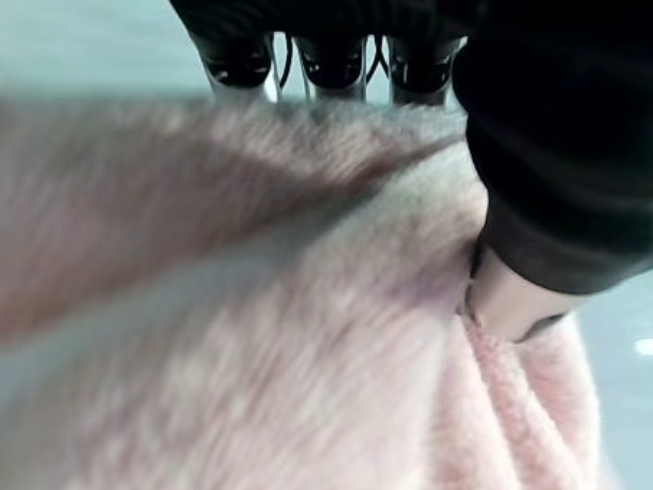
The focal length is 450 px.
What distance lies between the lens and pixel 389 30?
2.60 inches

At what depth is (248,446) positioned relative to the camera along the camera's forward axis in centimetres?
12.0

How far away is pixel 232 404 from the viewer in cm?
12.4

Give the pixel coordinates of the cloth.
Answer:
[248,350]

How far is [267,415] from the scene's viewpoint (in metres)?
0.122

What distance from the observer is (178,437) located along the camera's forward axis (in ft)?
0.422

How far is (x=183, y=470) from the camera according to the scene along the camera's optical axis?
0.405 feet

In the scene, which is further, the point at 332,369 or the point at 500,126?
the point at 332,369

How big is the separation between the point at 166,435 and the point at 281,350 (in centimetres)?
3.9

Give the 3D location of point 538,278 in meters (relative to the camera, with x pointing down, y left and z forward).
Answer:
(0.007, -0.046, 0.093)

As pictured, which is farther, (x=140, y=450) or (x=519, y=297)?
(x=140, y=450)

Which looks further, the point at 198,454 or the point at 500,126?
the point at 198,454

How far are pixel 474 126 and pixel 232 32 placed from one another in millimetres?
46

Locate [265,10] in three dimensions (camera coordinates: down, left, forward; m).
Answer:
(-0.035, 0.009, 0.069)

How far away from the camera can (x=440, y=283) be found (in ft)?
0.401

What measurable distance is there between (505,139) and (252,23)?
44mm

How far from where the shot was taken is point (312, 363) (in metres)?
0.126
